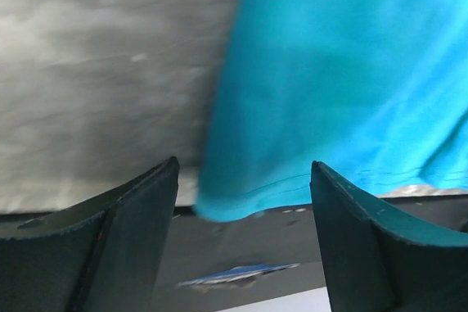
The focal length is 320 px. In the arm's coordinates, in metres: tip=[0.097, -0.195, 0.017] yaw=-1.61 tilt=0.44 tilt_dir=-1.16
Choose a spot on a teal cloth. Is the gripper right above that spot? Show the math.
Teal cloth: at (371, 65)
Spot straight below the gripper: (236, 154)
Gap right in the picture ≈ 0.070 m
Gap up in the picture ≈ 0.035 m
Picture right, in the arm's axes = (cos(yaw), sin(yaw)) = (cos(-1.61), sin(-1.61)) = (-0.039, -0.999)
Picture up, in the arm's axes = (-sin(yaw), cos(yaw)) = (0.999, -0.039)
Move = gap right × picture right + gap up × picture up = 0.070 × (-0.039, -0.999) + 0.035 × (0.999, -0.039) = (0.032, -0.071) m
Target = tip + move = (0.097, -0.195) + (0.032, -0.071) = (0.129, -0.266) m
Length of the move = √(0.032² + (-0.071)²) = 0.078 m
Lined up (within 0.02 m)? 0.078 ≥ 0.02, so no
